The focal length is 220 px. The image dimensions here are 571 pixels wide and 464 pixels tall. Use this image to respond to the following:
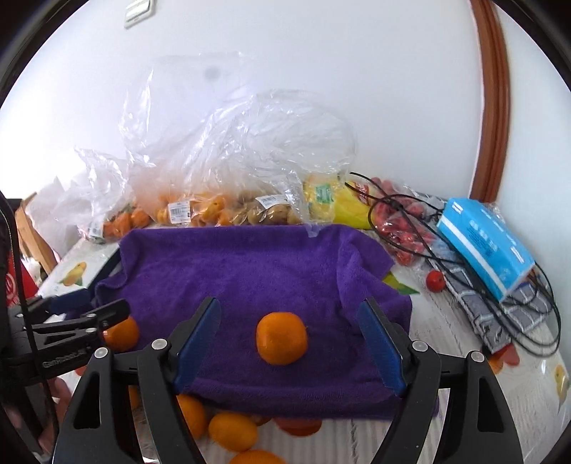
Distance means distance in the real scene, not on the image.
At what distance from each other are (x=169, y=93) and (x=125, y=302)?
252 millimetres

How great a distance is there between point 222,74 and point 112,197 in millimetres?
234

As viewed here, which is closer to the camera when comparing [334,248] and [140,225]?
[334,248]

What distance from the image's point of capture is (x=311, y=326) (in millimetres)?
196

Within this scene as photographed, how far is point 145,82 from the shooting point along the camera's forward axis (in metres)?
0.180

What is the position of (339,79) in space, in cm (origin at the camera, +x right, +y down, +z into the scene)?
(9.0, -29.4, 31.0)

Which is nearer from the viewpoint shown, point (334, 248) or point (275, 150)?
point (275, 150)

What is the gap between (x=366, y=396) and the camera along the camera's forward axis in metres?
0.112

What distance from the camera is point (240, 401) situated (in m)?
0.116

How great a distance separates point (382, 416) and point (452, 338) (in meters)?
0.114

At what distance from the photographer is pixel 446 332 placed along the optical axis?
6.81 inches

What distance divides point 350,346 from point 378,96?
0.411m

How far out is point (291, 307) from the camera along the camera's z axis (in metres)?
0.215

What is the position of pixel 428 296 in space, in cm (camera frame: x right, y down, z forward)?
(16.4, 6.4, 21.6)

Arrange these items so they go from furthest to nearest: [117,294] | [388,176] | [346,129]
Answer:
[388,176], [117,294], [346,129]

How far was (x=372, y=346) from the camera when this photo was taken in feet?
0.276

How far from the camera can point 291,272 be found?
25.6 centimetres
